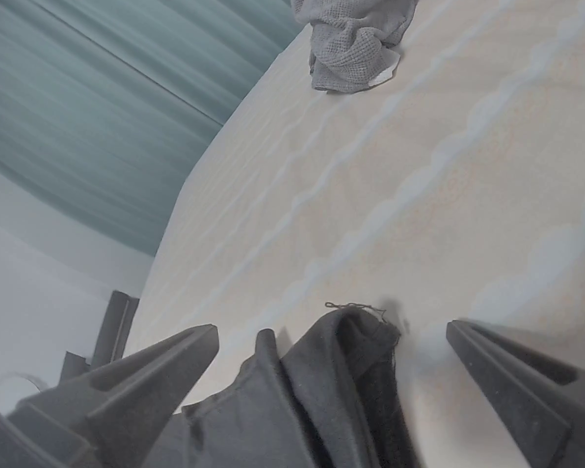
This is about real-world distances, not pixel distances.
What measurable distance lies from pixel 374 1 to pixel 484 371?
31.3 cm

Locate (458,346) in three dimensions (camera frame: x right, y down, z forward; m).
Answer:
(0.060, 0.044, 0.079)

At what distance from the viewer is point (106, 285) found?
2046mm

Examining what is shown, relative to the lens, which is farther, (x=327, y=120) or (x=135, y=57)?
(x=135, y=57)

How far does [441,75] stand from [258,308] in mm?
229

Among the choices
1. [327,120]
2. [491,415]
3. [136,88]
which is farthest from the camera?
[136,88]

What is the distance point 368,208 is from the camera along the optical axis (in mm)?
154

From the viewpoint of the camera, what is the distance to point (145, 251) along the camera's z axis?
240.5 centimetres

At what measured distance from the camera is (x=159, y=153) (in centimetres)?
161.7

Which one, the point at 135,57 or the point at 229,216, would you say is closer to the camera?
the point at 229,216

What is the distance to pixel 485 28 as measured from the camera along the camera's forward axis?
0.115 meters

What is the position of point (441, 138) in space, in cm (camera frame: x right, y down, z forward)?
(8.5, -5.4, 12.4)

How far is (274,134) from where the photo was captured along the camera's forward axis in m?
0.383

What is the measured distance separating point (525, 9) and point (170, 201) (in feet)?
7.180

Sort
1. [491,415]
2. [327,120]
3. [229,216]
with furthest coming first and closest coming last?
[229,216] → [327,120] → [491,415]

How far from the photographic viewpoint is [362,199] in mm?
161

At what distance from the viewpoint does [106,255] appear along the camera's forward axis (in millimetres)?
2140

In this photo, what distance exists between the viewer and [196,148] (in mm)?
1596

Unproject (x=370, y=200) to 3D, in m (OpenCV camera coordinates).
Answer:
(0.049, -0.021, 0.155)

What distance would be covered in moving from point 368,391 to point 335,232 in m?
0.100

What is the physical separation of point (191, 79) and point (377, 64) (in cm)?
144.9

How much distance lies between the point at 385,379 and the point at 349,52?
0.235m

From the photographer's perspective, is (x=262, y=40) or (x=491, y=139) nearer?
(x=491, y=139)
